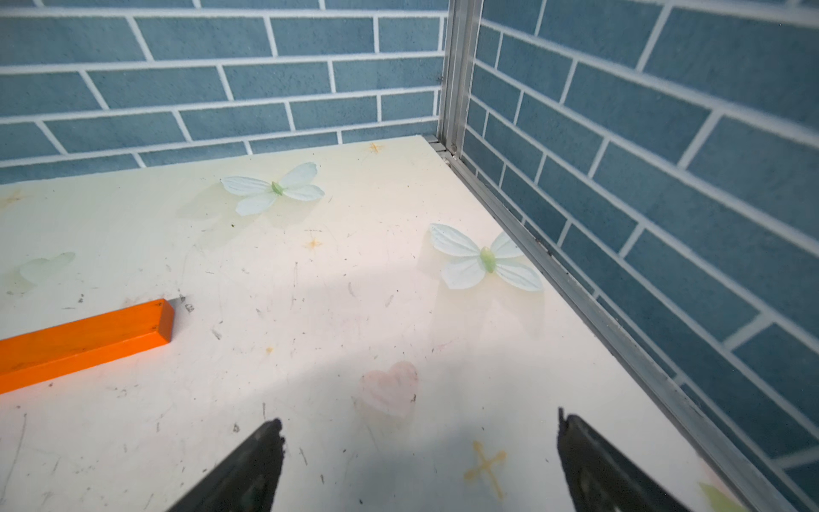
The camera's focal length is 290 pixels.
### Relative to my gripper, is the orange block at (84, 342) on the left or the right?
Left

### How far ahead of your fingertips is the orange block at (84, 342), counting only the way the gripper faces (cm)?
7 cm

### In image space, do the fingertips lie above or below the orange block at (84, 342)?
Below

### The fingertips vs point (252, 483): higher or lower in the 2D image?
Higher

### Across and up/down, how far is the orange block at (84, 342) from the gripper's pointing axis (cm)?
Left by 21 cm, down by 3 cm

